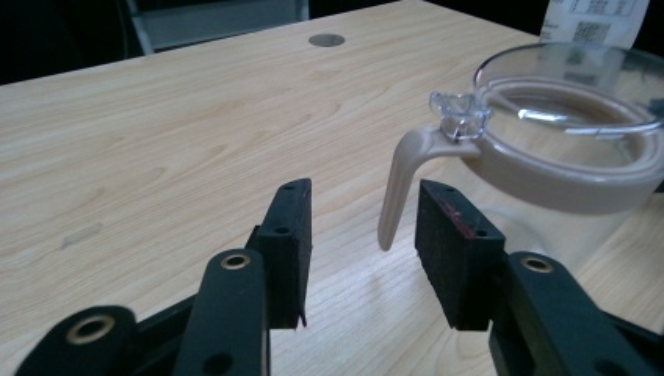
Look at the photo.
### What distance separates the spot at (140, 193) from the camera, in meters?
That's 0.240 meters.

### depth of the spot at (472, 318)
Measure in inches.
The depth is 3.0 inches.

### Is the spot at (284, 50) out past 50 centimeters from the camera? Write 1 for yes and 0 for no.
0

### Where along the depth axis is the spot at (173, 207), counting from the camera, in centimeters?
Looks like 23.0 centimeters.

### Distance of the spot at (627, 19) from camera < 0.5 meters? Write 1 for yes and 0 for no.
1

